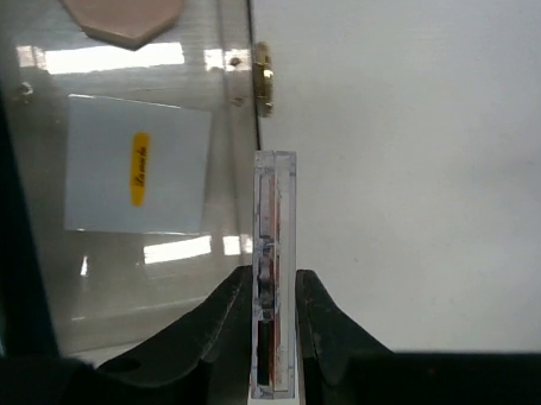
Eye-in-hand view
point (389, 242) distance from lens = 331 mm
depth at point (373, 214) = 324 mm
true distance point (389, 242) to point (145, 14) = 214 mm
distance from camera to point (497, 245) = 354 mm
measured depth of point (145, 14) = 238 mm
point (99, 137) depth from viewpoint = 273 mm
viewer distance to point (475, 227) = 345 mm
